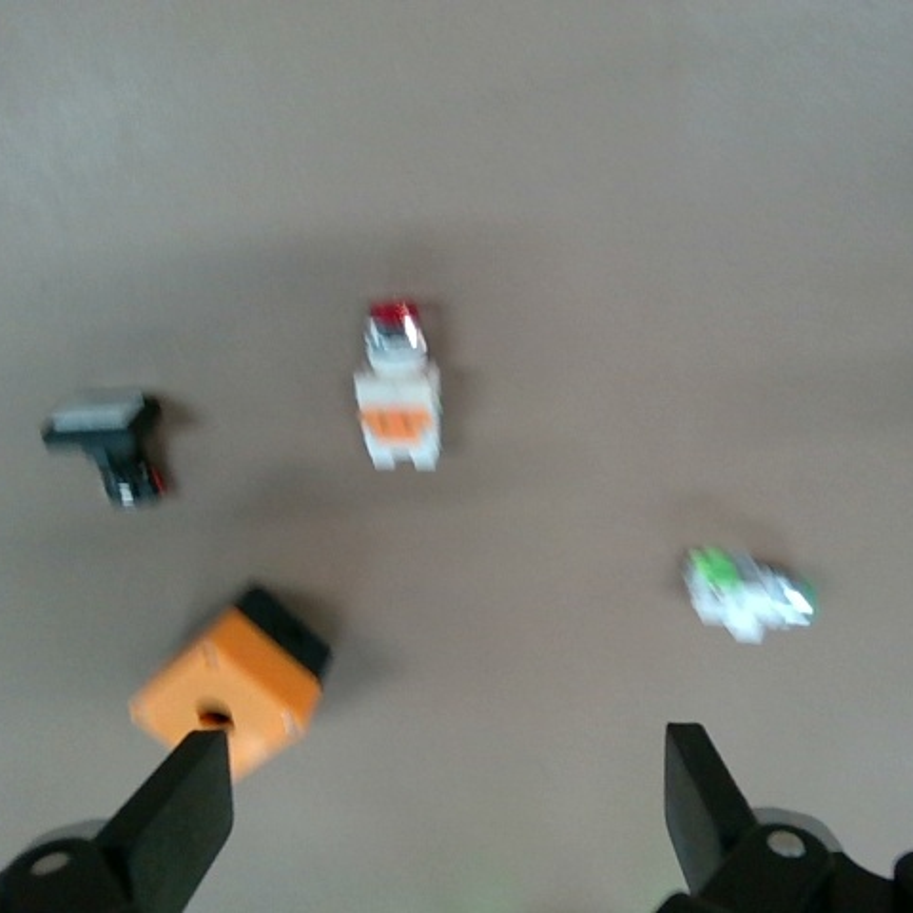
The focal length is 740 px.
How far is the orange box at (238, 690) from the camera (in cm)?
41.5
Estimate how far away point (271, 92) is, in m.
0.33
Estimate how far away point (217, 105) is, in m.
0.34
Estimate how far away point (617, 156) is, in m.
0.34
